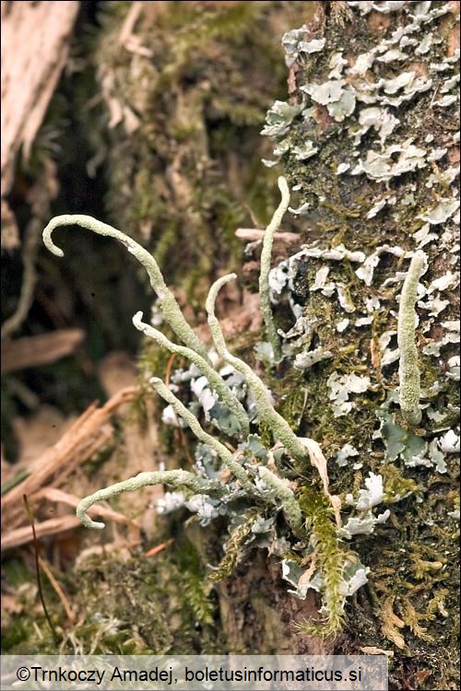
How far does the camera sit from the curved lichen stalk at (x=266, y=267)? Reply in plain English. Along the camera's viewing axis, the curved lichen stalk at (x=266, y=267) is 139 mm out.
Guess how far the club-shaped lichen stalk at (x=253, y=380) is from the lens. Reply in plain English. The distance from the camera to the club-shaped lichen stalk at (x=253, y=380) comes out to 130 mm.
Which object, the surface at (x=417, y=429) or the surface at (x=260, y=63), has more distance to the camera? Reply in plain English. Checking the surface at (x=417, y=429) against the surface at (x=260, y=63), the farther from the camera turns out to be the surface at (x=260, y=63).
